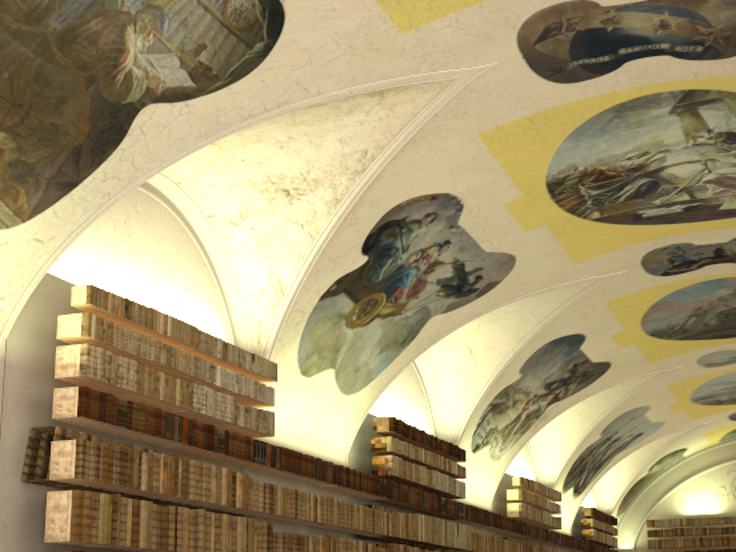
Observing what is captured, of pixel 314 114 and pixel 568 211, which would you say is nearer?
pixel 314 114

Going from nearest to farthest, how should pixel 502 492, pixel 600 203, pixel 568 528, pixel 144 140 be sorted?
pixel 144 140, pixel 600 203, pixel 502 492, pixel 568 528

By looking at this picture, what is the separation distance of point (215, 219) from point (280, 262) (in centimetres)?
93

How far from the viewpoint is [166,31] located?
34.1 ft

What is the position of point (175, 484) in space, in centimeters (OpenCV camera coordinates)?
(-198, 215, 1226)

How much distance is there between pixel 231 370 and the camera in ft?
46.1

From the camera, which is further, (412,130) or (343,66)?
(412,130)

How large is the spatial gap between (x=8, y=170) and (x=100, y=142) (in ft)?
2.98

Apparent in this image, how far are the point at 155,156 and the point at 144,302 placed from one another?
240 cm

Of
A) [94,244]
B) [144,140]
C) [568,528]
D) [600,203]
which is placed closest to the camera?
[144,140]

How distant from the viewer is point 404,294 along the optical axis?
1682 centimetres

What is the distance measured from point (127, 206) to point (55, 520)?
3.90 metres

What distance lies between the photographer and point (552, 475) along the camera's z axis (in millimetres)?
29031

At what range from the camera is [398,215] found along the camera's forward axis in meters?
15.0

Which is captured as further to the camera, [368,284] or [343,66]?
[368,284]

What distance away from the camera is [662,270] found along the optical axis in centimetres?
1974

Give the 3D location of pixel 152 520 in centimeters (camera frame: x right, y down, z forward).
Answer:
(-213, 243, 1181)

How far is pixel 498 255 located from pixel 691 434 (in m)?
19.3

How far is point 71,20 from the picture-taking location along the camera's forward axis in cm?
977

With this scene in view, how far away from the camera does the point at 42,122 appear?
10.3 meters

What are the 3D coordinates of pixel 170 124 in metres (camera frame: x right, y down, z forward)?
(-1.82, -1.39, 11.33)

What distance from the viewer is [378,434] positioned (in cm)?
1855

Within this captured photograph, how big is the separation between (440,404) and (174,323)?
10.2 metres
